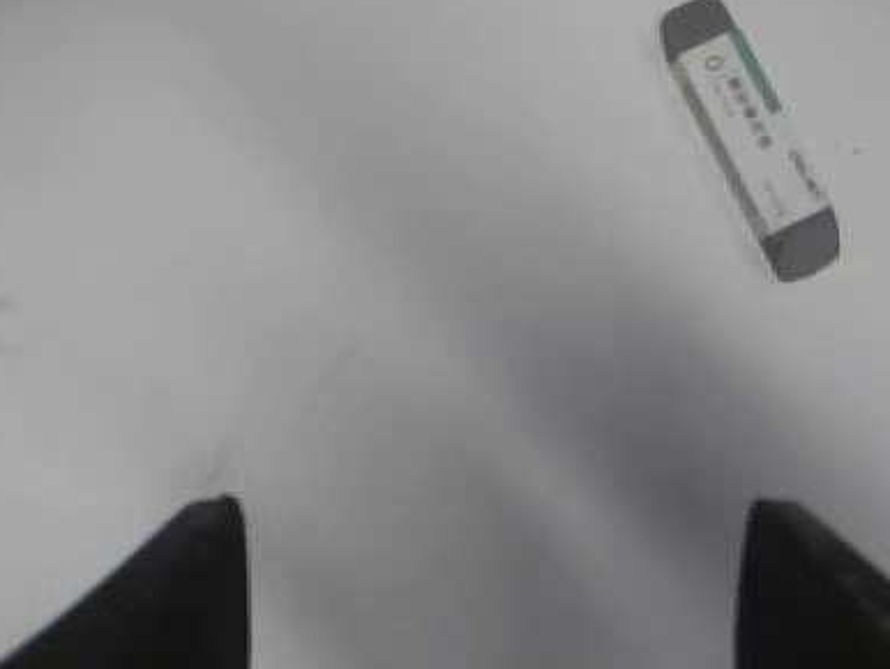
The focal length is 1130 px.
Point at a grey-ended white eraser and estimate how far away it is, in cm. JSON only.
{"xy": [734, 102], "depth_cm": 24.9}
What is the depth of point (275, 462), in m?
0.240
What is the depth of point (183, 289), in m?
0.245
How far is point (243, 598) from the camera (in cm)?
11.8
